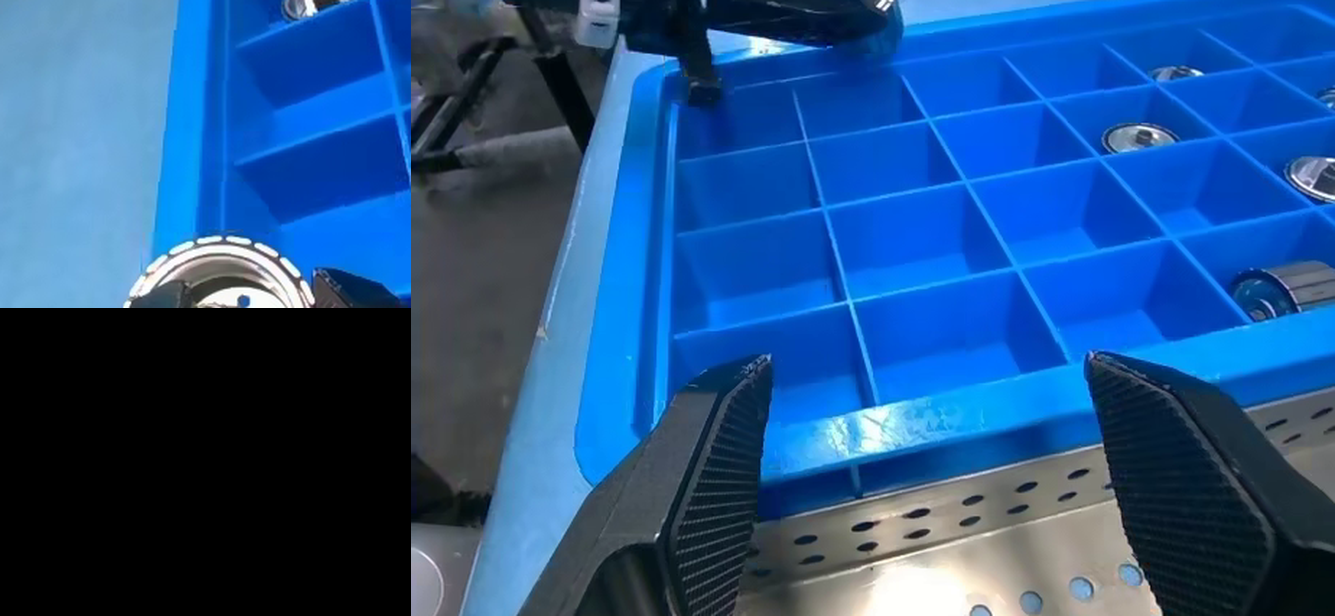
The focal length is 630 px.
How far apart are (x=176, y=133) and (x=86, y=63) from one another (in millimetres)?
209

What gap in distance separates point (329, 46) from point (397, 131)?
0.055 m

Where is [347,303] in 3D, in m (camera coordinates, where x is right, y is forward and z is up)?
(0.019, 0.083, -0.021)

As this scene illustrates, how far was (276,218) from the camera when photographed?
0.676 feet

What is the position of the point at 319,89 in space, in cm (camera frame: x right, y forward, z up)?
(4.3, 23.7, 2.3)

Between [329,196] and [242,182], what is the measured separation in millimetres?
29

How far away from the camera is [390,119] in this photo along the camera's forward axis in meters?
0.179

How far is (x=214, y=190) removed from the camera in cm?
17.3

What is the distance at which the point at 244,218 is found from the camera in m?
0.184

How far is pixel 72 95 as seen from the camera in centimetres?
36.4

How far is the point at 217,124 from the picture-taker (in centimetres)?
19.2

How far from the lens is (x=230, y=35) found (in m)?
0.229

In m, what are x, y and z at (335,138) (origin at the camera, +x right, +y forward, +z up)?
(0.038, 0.183, 0.004)

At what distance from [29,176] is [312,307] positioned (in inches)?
9.84

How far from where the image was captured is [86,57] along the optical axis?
0.385 m

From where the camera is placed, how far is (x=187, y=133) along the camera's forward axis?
18.3cm
